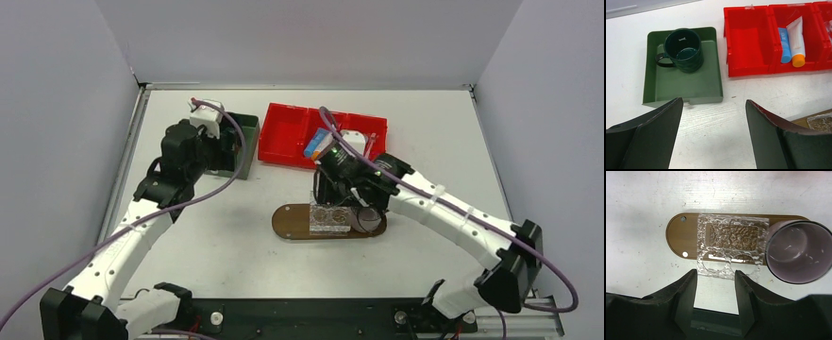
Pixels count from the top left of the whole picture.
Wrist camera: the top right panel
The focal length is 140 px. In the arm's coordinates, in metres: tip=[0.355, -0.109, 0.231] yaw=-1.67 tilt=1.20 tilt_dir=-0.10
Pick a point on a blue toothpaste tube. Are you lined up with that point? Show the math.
Blue toothpaste tube: pixel (784, 45)
Going straight down, the gripper lands at: (716, 119)
Offset right in the picture ≈ 0.176 m
Offset up in the picture ≈ 0.186 m
Picture right, in the arm's axes = (cos(yaw), sin(yaw)) = (cos(-1.67), sin(-1.67)) = (-0.099, -0.995)
Picture up, in the arm's axes = (-sin(yaw), cos(yaw)) = (0.995, -0.099)
Move = offset right × picture right + offset up × picture up = 0.176 × (-0.099, -0.995) + 0.186 × (0.995, -0.099) = (0.168, -0.194) m
Target = tip + move = (0.355, -0.109) + (0.168, -0.194) = (0.523, -0.303) m
Length of the move = √(0.168² + (-0.194)²) = 0.257 m
Lined up (within 0.02 m)? 0.257 ≥ 0.02, so no
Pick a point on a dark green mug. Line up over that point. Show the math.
Dark green mug: pixel (683, 49)
Going straight down, the gripper lands at: (716, 119)
Offset right in the picture ≈ -0.098 m
Offset up in the picture ≈ 0.193 m
Picture right, in the arm's axes = (cos(yaw), sin(yaw)) = (cos(-1.67), sin(-1.67)) = (-0.099, -0.995)
Picture up, in the arm's axes = (-sin(yaw), cos(yaw)) = (0.995, -0.099)
Move = offset right × picture right + offset up × picture up = -0.098 × (-0.099, -0.995) + 0.193 × (0.995, -0.099) = (0.202, 0.078) m
Target = tip + move = (0.355, -0.109) + (0.202, 0.078) = (0.557, -0.031) m
Length of the move = √(0.202² + 0.078²) = 0.217 m
Lined up before moving (within 0.02 m)? 0.217 ≥ 0.02, so no
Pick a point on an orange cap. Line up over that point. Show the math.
Orange cap: pixel (799, 60)
Going straight down, the gripper lands at: (716, 119)
Offset right in the picture ≈ 0.195 m
Offset up in the picture ≈ 0.132 m
Picture right, in the arm's axes = (cos(yaw), sin(yaw)) = (cos(-1.67), sin(-1.67)) = (-0.099, -0.995)
Picture up, in the arm's axes = (-sin(yaw), cos(yaw)) = (0.995, -0.099)
Move = offset right × picture right + offset up × picture up = 0.195 × (-0.099, -0.995) + 0.132 × (0.995, -0.099) = (0.112, -0.207) m
Target = tip + move = (0.355, -0.109) + (0.112, -0.207) = (0.467, -0.316) m
Length of the move = √(0.112² + (-0.207)²) = 0.235 m
Lined up before moving (within 0.02 m)? 0.235 ≥ 0.02, so no
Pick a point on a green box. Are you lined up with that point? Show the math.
Green box: pixel (708, 63)
Going straight down, the gripper lands at: (716, 119)
Offset right in the picture ≈ -0.025 m
Offset up in the picture ≈ 0.155 m
Picture right, in the arm's axes = (cos(yaw), sin(yaw)) = (cos(-1.67), sin(-1.67)) = (-0.099, -0.995)
Picture up, in the arm's axes = (-sin(yaw), cos(yaw)) = (0.995, -0.099)
Move = offset right × picture right + offset up × picture up = -0.025 × (-0.099, -0.995) + 0.155 × (0.995, -0.099) = (0.157, 0.010) m
Target = tip + move = (0.355, -0.109) + (0.157, 0.010) = (0.512, -0.099) m
Length of the move = √(0.157² + 0.010²) = 0.157 m
Lined up (within 0.02 m)? 0.157 ≥ 0.02, so no
